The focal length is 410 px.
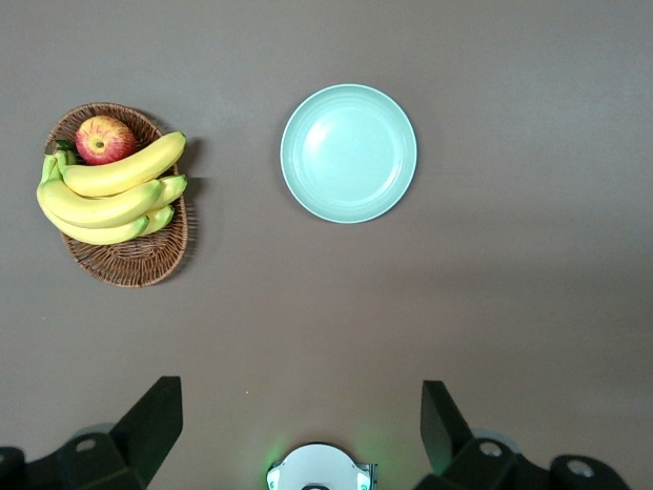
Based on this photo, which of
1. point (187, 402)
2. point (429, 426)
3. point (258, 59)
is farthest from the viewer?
point (187, 402)

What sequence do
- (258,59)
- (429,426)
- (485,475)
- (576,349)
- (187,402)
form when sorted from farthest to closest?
1. (187,402)
2. (576,349)
3. (258,59)
4. (429,426)
5. (485,475)

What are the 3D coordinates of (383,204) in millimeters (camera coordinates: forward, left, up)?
(617, -86, 61)

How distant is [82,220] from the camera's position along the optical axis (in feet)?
1.808

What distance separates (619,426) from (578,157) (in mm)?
479

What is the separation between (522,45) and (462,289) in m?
0.370

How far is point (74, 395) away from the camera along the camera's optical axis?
2.400ft

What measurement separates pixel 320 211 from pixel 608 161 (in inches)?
17.32

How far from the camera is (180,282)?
2.218 feet

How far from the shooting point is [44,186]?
0.564 metres

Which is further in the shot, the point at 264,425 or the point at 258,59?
the point at 264,425

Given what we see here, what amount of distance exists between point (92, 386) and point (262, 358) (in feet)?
1.044

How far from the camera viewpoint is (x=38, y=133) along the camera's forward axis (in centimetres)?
62.9

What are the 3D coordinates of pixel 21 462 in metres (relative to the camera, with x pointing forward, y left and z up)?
(0.099, 0.075, -0.053)

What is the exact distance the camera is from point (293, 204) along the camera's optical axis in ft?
2.100

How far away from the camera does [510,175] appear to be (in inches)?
24.27

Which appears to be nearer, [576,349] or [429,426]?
[429,426]

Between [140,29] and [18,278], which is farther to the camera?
[18,278]

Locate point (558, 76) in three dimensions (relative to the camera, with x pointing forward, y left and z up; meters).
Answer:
(0.583, -0.335, 0.243)

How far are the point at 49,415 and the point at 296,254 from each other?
21.87 inches

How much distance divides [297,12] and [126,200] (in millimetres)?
356

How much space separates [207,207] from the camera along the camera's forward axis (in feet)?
2.121

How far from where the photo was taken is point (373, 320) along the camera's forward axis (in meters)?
0.677
